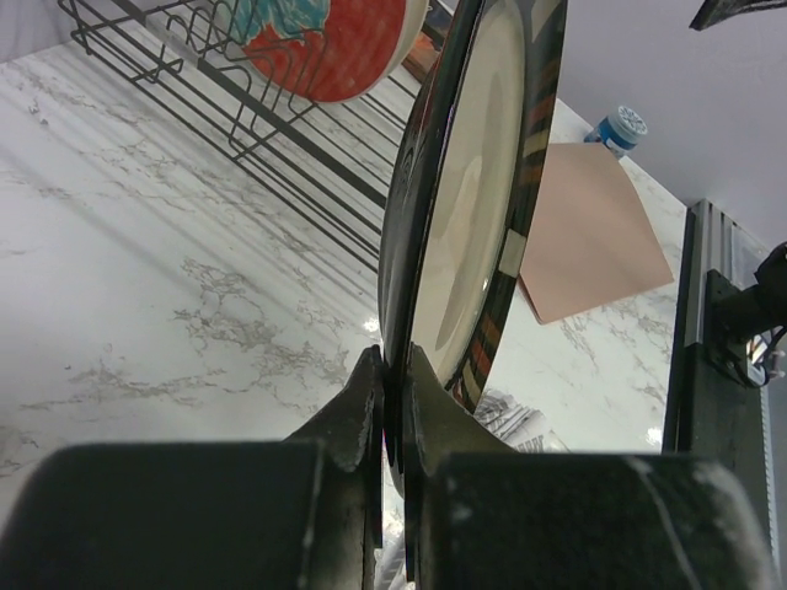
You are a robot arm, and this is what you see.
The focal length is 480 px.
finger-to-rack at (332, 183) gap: 367 millimeters
